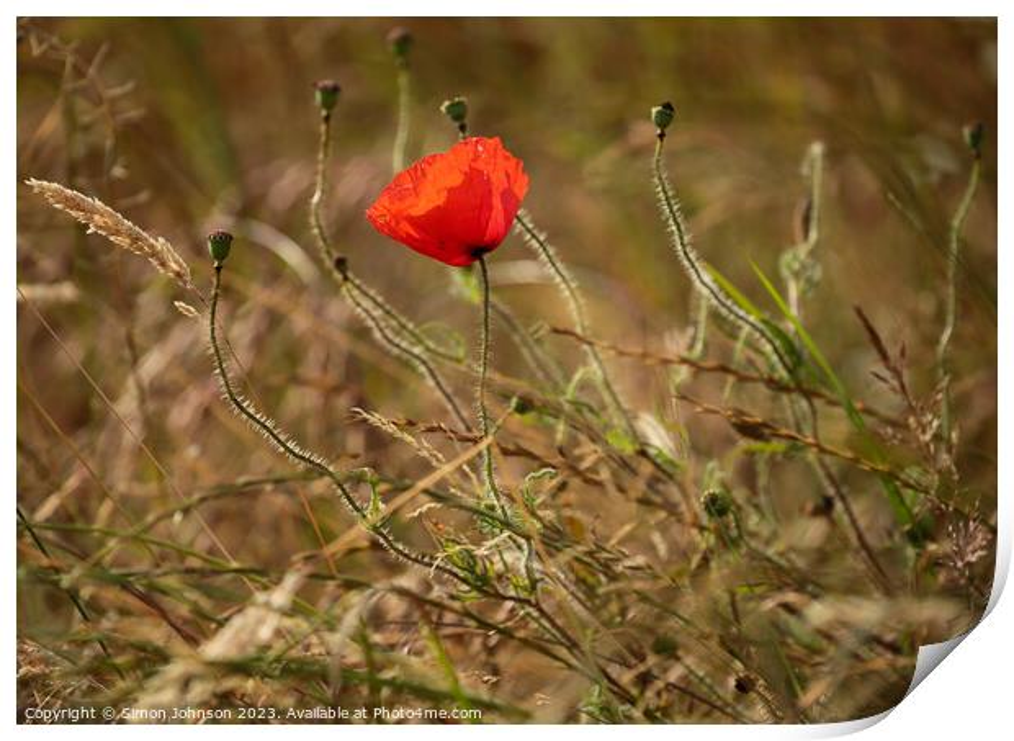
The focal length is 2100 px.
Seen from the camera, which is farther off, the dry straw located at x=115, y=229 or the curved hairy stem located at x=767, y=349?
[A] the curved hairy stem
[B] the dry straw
A
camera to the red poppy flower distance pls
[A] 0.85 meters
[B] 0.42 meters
A
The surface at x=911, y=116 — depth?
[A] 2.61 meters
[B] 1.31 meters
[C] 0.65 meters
B
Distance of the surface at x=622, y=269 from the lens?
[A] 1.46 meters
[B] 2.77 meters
A
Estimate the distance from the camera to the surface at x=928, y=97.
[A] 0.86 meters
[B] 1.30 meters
B
